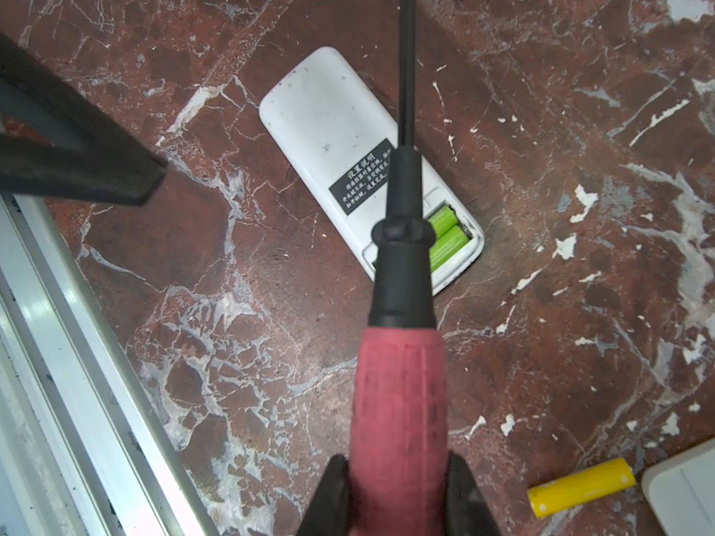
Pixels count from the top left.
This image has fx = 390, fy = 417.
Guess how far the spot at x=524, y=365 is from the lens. roughly 18.0 cm
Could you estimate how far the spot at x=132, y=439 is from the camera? roughly 24.2 cm
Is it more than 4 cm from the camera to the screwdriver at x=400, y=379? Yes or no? yes
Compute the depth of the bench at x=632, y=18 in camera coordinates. roughly 17.8 cm
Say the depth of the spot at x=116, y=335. roughly 24.5 cm
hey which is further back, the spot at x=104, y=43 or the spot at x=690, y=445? the spot at x=104, y=43
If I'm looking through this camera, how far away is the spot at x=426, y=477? roughly 8.2 cm
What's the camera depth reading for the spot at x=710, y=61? roughly 16.7 cm
